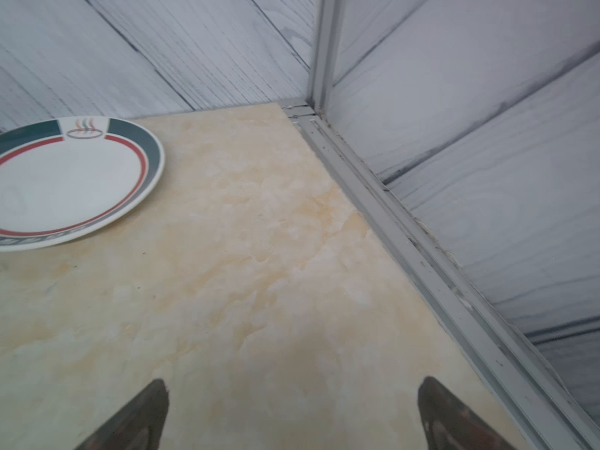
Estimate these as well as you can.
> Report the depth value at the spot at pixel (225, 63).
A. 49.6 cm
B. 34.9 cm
B. 34.9 cm
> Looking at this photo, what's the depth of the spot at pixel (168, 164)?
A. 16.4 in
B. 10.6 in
B. 10.6 in
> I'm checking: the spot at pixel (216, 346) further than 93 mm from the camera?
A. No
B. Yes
B. Yes
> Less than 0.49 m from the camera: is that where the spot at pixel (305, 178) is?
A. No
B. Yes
B. Yes
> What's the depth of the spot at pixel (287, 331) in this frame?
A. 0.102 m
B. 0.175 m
B. 0.175 m
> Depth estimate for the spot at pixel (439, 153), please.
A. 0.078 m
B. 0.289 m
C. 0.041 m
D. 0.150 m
B. 0.289 m
